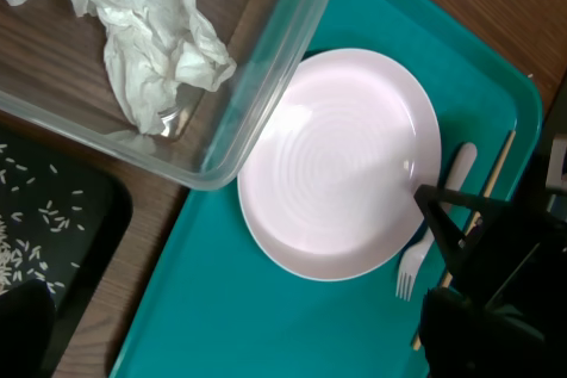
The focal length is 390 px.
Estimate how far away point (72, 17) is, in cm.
24.8
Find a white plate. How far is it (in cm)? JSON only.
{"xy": [344, 157], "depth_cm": 32.7}
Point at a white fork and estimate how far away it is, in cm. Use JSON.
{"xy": [412, 258], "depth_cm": 36.3}
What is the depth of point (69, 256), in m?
0.269
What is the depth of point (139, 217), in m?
0.285
